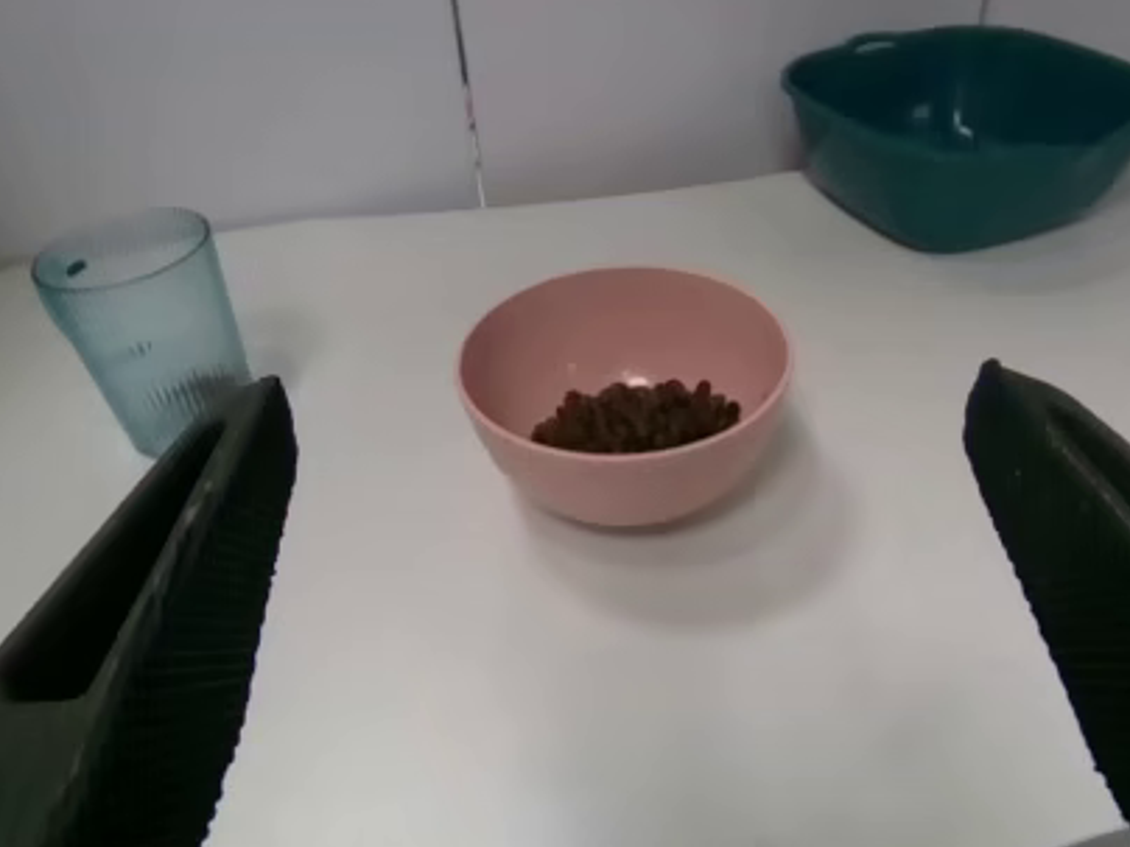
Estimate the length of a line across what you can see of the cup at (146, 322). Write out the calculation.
Physical size ≈ 7.7 cm
Endpoints: (84, 363), (220, 275)
Size in pixels = √((220 - 84)² + (363 - 275)²) = 162 px
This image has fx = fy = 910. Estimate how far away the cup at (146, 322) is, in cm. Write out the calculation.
Depth = focal length · physical size / size in pixels = 910 · 7.7 / 162 = 43.3 cm
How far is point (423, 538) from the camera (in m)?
0.415
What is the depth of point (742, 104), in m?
0.680
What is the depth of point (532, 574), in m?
0.393
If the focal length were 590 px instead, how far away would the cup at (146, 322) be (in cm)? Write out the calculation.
Depth = focal length · physical size / size in pixels = 590 · 7.7 / 162 = 28.0 cm
